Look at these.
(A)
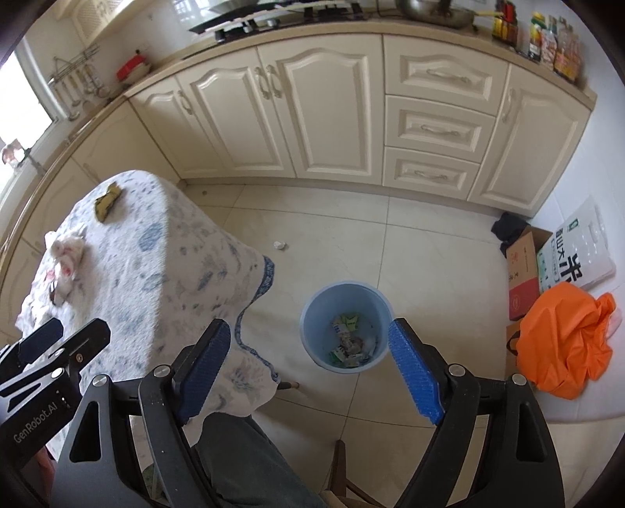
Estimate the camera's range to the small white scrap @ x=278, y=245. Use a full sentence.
From the lens, the small white scrap @ x=278, y=245 is about 40.0 inches away.
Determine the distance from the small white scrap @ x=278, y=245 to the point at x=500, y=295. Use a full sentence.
The actual distance between the small white scrap @ x=278, y=245 and the point at x=500, y=295 is close to 38.2 inches.
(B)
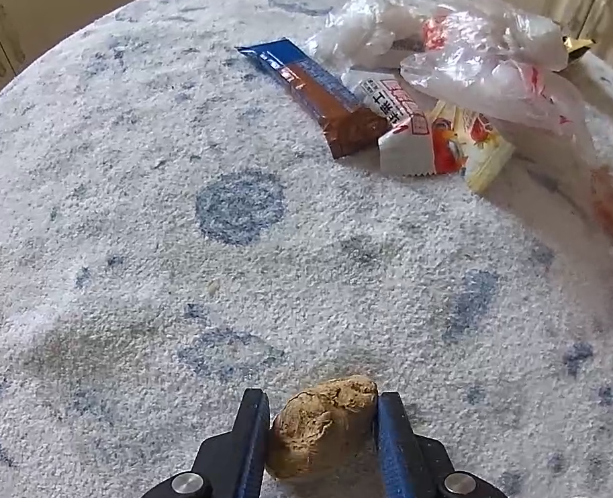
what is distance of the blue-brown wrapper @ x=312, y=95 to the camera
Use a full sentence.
The blue-brown wrapper @ x=312, y=95 is at a depth of 7.4 inches.
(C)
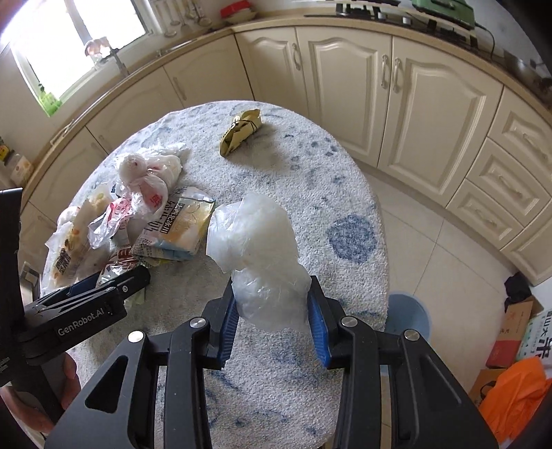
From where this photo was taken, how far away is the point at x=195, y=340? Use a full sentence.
The camera sees the point at x=195, y=340 at a depth of 2.6 inches.
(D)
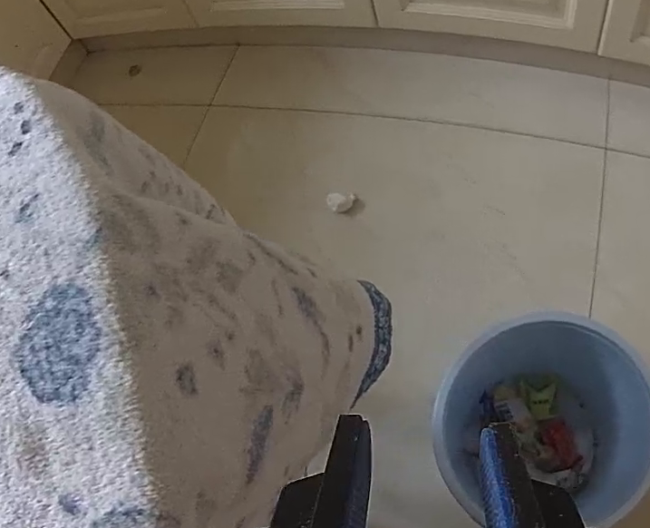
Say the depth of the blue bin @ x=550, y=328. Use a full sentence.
In this image, the depth of the blue bin @ x=550, y=328 is roughly 22.4 inches.
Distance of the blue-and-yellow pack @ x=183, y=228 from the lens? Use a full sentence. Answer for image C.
The image puts the blue-and-yellow pack @ x=183, y=228 at a depth of 6.1 inches.
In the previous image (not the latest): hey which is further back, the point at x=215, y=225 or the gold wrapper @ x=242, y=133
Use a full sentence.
Seen from the camera, of the point at x=215, y=225 and the gold wrapper @ x=242, y=133 the further one is the gold wrapper @ x=242, y=133.
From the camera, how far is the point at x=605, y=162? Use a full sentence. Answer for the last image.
Seen from the camera, the point at x=605, y=162 lies at a depth of 34.1 inches.
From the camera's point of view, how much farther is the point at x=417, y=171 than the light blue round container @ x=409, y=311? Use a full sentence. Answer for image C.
With the light blue round container @ x=409, y=311 set to zero depth, the point at x=417, y=171 sits at 9.0 inches.
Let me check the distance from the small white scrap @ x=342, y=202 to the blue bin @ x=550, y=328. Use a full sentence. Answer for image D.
The Euclidean distance from the small white scrap @ x=342, y=202 to the blue bin @ x=550, y=328 measures 18.2 inches.
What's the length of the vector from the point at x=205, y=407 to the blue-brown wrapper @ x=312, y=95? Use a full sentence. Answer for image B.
The distance of the point at x=205, y=407 from the blue-brown wrapper @ x=312, y=95 is about 5.6 inches.
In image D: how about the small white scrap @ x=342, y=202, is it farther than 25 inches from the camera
Yes.
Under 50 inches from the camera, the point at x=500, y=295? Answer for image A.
Yes.
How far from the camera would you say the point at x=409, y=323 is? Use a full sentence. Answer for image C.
The camera is separated from the point at x=409, y=323 by 20.9 inches.
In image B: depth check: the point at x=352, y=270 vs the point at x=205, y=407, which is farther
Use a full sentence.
Between the point at x=352, y=270 and the point at x=205, y=407, the greater distance from the camera belongs to the point at x=352, y=270.
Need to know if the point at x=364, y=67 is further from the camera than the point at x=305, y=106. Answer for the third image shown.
No.
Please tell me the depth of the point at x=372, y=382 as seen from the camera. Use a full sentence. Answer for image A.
The point at x=372, y=382 is at a depth of 27.7 inches.
